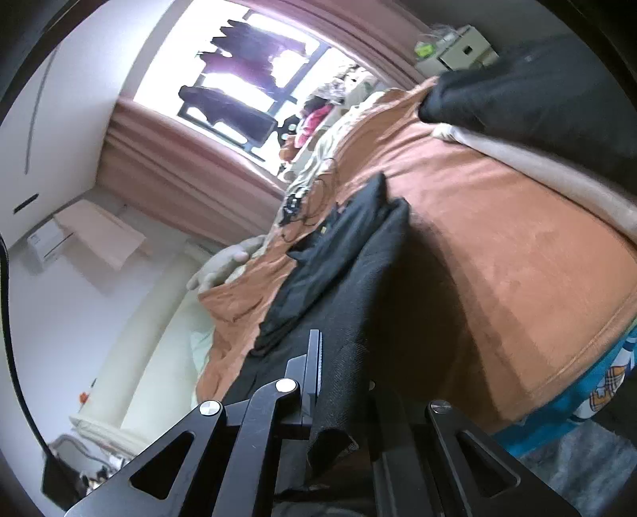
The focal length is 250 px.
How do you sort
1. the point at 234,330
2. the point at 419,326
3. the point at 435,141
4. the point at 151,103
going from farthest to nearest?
the point at 151,103 → the point at 234,330 → the point at 435,141 → the point at 419,326

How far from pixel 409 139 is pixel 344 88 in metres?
1.312

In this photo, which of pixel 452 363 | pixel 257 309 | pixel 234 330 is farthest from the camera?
pixel 234 330

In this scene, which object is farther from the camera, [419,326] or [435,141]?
[435,141]

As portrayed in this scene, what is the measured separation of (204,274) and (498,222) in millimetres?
1535

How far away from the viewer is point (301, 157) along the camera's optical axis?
1.667 m

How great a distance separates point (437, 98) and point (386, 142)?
0.464 meters

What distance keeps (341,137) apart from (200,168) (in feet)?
3.990

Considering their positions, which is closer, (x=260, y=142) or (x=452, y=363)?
(x=452, y=363)

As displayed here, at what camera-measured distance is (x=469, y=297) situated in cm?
20.3

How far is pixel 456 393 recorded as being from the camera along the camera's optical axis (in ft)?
0.531

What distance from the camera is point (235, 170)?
64.07 inches

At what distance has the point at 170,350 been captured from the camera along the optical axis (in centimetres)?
129.9

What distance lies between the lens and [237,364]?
0.887 metres

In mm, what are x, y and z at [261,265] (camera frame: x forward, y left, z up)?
(1119, 281, 37)

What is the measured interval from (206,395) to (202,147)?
165.2 cm

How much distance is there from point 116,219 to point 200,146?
96.8 centimetres

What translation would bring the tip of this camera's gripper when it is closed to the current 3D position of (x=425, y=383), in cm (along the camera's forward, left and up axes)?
(6.4, -9.2, -6.2)

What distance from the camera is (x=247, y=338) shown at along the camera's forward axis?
96.6 cm

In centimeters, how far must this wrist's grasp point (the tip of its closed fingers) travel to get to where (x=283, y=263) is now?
87.9

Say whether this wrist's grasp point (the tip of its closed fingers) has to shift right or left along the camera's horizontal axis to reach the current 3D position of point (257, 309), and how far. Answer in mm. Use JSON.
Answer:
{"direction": "left", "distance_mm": 279}

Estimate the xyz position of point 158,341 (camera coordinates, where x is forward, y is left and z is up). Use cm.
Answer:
(131.0, 107.1, -44.2)

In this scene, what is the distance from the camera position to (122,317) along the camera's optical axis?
1259mm

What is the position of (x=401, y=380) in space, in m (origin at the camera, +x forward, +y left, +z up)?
(0.216, -0.077, -0.104)

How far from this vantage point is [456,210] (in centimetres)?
27.5

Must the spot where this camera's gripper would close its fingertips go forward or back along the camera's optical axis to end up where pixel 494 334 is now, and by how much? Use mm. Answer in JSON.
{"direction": "forward", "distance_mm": 33}

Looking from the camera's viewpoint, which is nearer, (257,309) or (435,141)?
(435,141)
